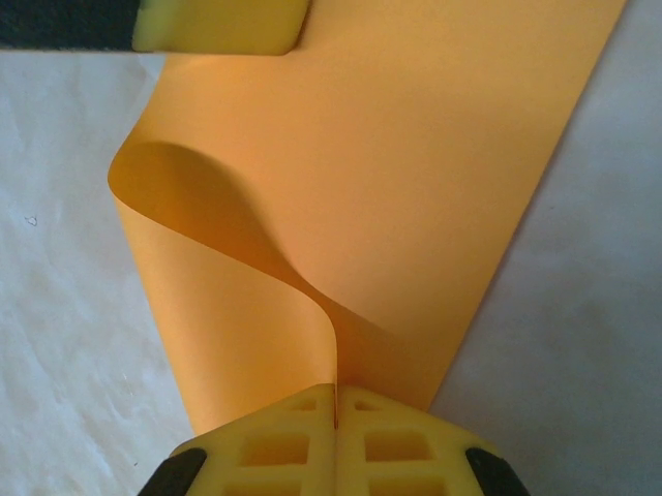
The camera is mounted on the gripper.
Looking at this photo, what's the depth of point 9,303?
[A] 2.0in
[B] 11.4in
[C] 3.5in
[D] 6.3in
D
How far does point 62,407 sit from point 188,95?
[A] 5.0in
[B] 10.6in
A
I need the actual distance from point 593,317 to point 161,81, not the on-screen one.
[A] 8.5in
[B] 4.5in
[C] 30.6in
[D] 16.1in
B
